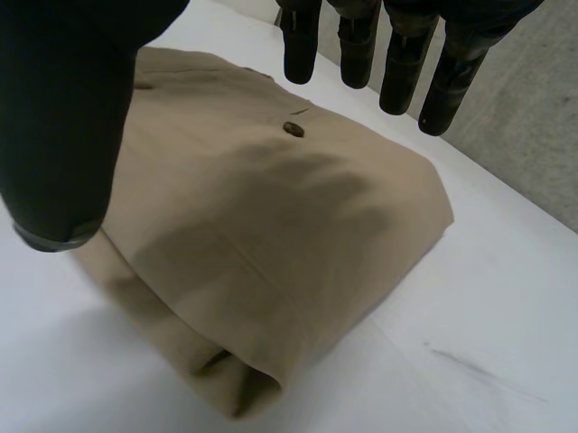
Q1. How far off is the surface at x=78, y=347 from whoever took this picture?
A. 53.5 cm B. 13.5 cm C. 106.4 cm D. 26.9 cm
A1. B

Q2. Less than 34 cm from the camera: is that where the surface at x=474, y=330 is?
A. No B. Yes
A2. B

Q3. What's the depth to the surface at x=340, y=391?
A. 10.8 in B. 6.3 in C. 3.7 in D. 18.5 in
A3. B

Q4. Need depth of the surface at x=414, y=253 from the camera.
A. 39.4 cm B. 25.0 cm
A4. B

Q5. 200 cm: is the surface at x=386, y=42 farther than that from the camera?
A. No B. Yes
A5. A

